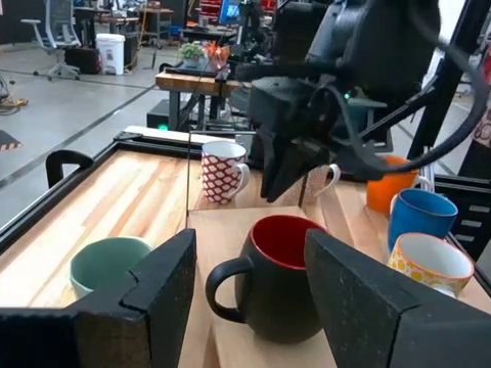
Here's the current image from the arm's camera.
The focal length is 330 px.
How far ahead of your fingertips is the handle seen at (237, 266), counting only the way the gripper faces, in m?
0.160 m.

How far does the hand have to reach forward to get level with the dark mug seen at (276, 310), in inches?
5.6 in.

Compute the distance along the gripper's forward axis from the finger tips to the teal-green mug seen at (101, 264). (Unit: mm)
232 mm.

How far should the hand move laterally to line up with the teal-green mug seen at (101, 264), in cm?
Left by 15.4 cm.

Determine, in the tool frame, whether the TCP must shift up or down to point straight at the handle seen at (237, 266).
Down.

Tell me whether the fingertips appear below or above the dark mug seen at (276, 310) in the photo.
Above.

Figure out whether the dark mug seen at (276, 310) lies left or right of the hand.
Right.

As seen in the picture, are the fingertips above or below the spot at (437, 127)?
Below.

